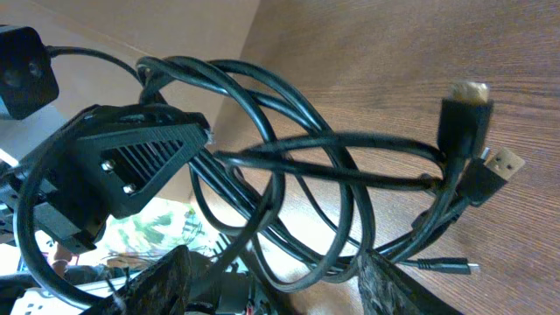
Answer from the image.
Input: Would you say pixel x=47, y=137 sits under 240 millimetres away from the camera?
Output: yes
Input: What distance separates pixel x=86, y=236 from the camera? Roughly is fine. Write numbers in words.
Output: one hundred seventy-eight millimetres
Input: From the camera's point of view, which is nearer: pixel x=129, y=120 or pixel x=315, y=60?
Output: pixel x=129, y=120
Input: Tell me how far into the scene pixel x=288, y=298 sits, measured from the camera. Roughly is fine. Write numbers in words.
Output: four hundred thirty-two millimetres
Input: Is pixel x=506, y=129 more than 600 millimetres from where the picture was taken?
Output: no
